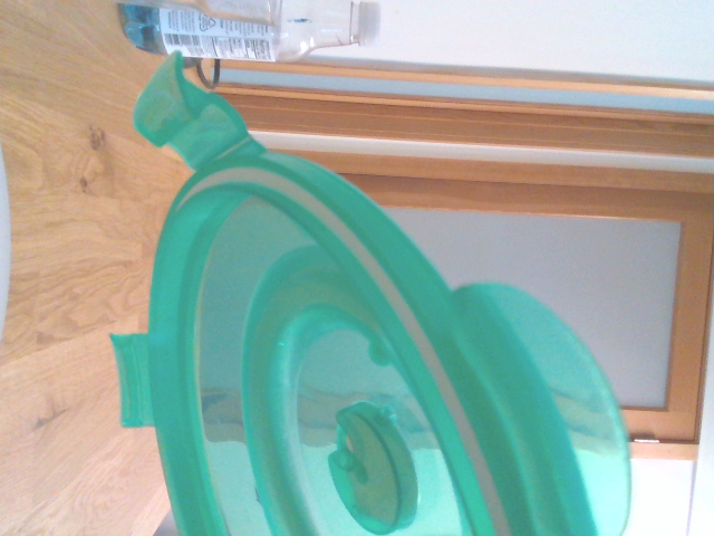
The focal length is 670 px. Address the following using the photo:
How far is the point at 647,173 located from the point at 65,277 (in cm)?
230.9

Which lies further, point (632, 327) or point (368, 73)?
point (632, 327)

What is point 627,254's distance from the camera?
2459 millimetres

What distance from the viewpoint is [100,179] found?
51.7 centimetres

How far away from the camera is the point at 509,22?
1071mm

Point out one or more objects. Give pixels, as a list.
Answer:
- lid (369,369)

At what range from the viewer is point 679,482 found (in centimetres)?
247.8

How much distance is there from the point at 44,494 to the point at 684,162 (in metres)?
2.292

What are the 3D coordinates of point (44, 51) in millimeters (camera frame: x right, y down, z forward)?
(-192, -129, 418)

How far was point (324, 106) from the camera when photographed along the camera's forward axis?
7.328ft

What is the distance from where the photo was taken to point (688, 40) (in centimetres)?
109.8

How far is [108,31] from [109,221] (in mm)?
144

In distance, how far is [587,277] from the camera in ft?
8.134

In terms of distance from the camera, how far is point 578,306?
8.178 ft

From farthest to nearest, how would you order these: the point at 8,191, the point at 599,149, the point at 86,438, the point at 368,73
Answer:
the point at 599,149 > the point at 368,73 > the point at 86,438 > the point at 8,191

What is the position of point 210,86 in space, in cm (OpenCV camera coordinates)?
(-18.3, -21.6, 83.7)

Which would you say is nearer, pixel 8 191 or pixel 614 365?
pixel 8 191

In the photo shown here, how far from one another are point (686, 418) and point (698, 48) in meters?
1.753
